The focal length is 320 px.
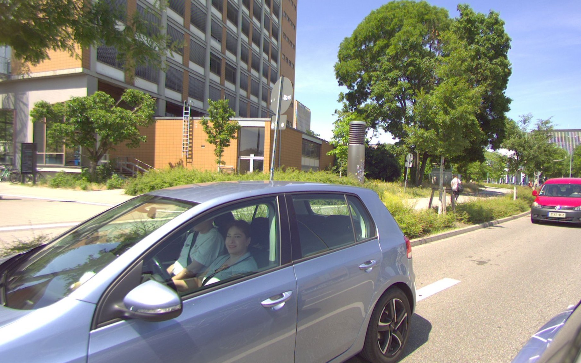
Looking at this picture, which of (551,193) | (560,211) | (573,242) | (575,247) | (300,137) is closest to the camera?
(575,247)

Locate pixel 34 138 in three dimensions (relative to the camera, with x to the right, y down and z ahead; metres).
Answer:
(-19.29, -3.14, 23.67)

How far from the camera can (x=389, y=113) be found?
3187 centimetres

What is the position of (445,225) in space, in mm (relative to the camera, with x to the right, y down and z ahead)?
(4729, 1294, 9717)

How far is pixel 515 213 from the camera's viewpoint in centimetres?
1410

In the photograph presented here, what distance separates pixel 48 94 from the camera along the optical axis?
22915 millimetres

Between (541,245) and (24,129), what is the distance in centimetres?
3119

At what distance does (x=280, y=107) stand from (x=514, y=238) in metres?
7.52

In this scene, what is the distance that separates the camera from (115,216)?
2484 mm

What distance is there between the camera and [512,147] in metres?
18.3

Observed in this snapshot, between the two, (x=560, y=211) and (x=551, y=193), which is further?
(x=551, y=193)

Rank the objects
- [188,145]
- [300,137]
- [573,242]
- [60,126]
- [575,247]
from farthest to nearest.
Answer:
[300,137] → [188,145] → [60,126] → [573,242] → [575,247]

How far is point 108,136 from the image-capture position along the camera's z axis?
62.4ft

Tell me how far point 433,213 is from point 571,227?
554 cm

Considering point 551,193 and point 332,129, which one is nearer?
point 551,193

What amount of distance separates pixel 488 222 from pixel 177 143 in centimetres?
2063

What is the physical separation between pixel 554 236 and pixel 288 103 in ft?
28.7

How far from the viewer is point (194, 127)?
2366 centimetres

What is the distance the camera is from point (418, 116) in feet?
35.6

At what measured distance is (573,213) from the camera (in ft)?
37.2

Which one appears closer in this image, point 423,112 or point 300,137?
point 423,112

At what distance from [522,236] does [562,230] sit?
2.68 meters

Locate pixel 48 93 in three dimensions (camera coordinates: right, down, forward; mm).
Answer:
(-17695, -6176, 22941)
